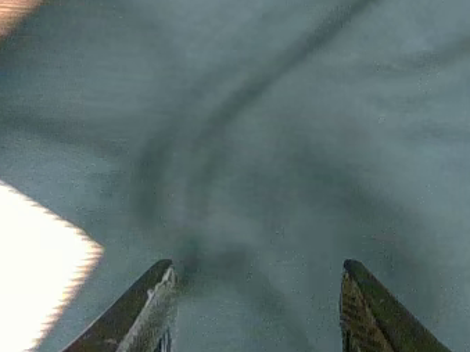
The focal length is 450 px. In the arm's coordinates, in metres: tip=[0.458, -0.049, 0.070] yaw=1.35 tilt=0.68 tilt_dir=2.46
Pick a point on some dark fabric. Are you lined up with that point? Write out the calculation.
Dark fabric: pixel (337, 74)
Spot straight below the gripper: (187, 239)
Offset right in the image ≈ 0.065 m
Offset up in the image ≈ 0.071 m
Image right, in the arm's axes = (cos(yaw), sin(yaw)) = (cos(1.35), sin(1.35)) = (0.219, 0.976)
Image up, in the arm's axes = (-sin(yaw), cos(yaw)) = (-0.976, 0.219)
Move = offset right * image right + offset up * image up = 0.065 * (0.219, 0.976) + 0.071 * (-0.976, 0.219) = (-0.055, 0.079) m
Goal = tip + move = (0.458, -0.049) + (-0.055, 0.079) = (0.403, 0.030) m
Length of the move = sqrt((-0.055)^2 + 0.079^2) = 0.096 m
Lined up (within 0.02 m)? 0.096 >= 0.02, so no
